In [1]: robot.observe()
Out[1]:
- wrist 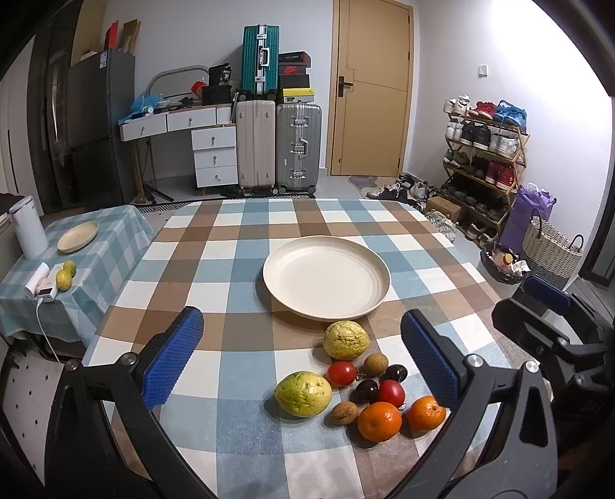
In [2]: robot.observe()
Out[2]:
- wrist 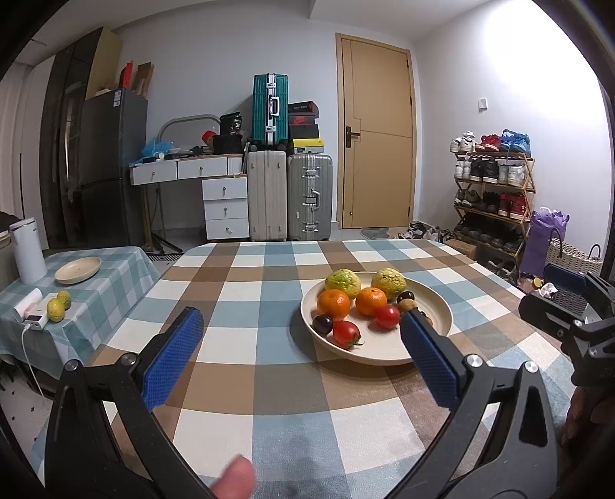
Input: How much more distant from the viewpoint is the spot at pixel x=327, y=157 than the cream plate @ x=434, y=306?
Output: 147.4 cm
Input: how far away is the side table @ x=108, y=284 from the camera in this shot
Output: 51.7 cm
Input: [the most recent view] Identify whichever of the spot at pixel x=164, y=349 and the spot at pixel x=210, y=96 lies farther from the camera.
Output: the spot at pixel x=210, y=96
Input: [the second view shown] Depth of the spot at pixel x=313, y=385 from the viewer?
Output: 19.3 cm
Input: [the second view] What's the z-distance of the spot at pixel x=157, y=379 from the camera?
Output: 6.1 cm
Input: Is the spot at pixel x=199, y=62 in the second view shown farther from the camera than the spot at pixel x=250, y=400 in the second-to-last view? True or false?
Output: true
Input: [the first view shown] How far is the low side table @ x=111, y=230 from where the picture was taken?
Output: 64.8 cm
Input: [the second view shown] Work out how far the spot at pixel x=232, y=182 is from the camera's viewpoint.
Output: 168.8 cm
